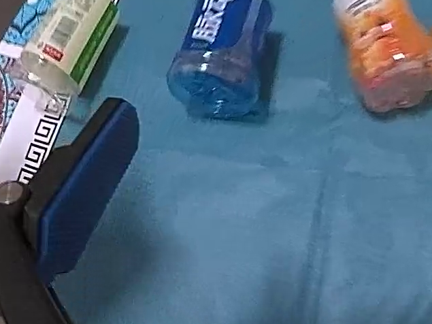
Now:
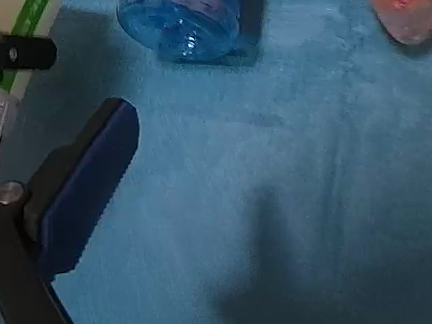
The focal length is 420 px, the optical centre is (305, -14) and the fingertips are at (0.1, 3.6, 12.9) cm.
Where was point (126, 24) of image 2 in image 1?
[173, 87]
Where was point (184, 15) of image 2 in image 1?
[217, 84]
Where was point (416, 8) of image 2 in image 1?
[385, 87]
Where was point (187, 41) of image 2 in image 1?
[216, 103]
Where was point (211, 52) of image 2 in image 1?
[235, 111]
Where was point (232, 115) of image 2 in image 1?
[247, 157]
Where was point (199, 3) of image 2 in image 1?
[232, 76]
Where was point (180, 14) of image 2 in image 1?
[214, 83]
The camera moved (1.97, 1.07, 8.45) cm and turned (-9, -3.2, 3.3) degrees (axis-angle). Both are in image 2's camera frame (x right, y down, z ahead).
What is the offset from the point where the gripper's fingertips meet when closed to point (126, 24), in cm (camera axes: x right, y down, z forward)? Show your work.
Same point in image 1: (173, 87)
Lens distortion: large, but it has little effect on this depth
With the camera's turn undone = (173, 87) rotated by (9, 3.2, -3.3) degrees = (205, 25)
Disparity in x = 205 - 126 = 79 px
Pixels from centre = 205 - 305 = -100 px
Depth = (focal length * move right - pixels from centre * move ahead) / disparity = (420 * 1.97 - (-100) * 8.45) / 79 = (827.4 - (-845)) / 79 = 1672.4 / 79 = 21.2 cm
Right of the camera ≈ -9.6 cm
Down from the camera ≈ 2.0 cm
Offset = (right, down, depth) - fingertips = (-9.6, 2.0, 21.2) - (0.1, 3.6, 12.9) = (-9.7, -1.6, 8.3) cm
Between the fingers? no
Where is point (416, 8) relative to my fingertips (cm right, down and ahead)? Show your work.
Same point in image 1: (385, 87)
Lens distortion: small
With the camera's turn undone = (385, 87) rotated by (9, 3.2, -3.3) degrees = (411, 15)
Disparity in y = 15 - 8 = 7 px, too small to triangulate
Depth ≈ 17.9 cm
Right of the camera = (x - centre x) * depth / focal length = (416 - 305) * 17.9 / 420 = 4.7 cm
Down from the camera = (y - centre y) * depth / focal length = (8 - (-14)) * 17.9 / 420 = 0.9 cm
Offset = (right, down, depth) - fingertips = (4.7, 0.9, 17.9) - (0.1, 3.6, 12.9) = (4.6, -2.7, 5.0) cm
Between the fingers? no
